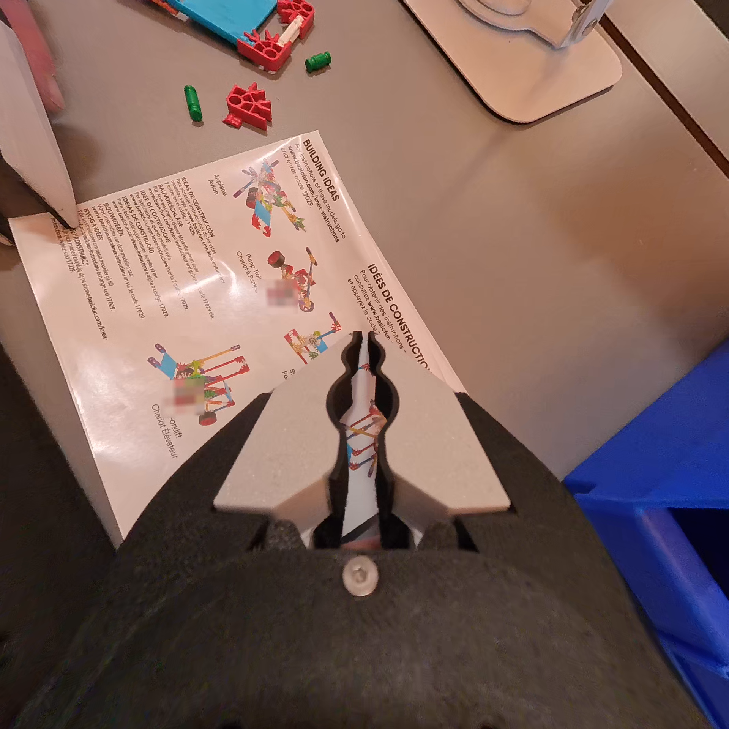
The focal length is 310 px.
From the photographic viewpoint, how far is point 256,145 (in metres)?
0.174

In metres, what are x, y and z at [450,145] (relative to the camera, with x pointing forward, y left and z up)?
(0.206, -0.058, 0.147)

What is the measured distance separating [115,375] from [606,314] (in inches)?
10.80

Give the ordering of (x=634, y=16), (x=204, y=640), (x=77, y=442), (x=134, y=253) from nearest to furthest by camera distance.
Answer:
(x=204, y=640), (x=77, y=442), (x=134, y=253), (x=634, y=16)

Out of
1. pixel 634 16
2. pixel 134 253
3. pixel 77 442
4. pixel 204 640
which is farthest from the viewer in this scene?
pixel 634 16

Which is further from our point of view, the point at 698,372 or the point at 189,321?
the point at 698,372

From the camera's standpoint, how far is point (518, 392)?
171 millimetres

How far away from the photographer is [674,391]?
184 millimetres

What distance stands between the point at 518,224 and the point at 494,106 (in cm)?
9.5

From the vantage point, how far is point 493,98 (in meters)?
0.222

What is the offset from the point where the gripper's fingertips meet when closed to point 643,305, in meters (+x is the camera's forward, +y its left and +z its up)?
(0.056, -0.190, 0.025)

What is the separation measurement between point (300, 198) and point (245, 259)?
1.92 inches

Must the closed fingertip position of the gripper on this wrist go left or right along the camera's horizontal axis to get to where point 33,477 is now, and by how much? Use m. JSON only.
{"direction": "left", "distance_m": 0.116}

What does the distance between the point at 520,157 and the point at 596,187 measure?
64 mm

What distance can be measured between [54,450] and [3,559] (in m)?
0.036

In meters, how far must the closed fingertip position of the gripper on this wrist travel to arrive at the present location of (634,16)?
0.446

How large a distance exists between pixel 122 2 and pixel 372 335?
24.7cm

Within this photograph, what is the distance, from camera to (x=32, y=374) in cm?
12.4

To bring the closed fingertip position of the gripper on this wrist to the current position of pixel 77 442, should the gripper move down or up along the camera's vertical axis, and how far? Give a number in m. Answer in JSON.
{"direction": "down", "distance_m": 0.046}

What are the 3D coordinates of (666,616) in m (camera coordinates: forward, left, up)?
(0.119, -0.118, -0.098)

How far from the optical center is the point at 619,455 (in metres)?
0.151

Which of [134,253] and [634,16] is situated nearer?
[134,253]

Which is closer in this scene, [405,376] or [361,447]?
[405,376]

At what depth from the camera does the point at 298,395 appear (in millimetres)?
93

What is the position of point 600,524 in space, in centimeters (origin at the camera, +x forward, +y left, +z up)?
(12.8, -9.9, -6.7)

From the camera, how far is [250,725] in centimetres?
3.6

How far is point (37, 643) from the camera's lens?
0.092 meters
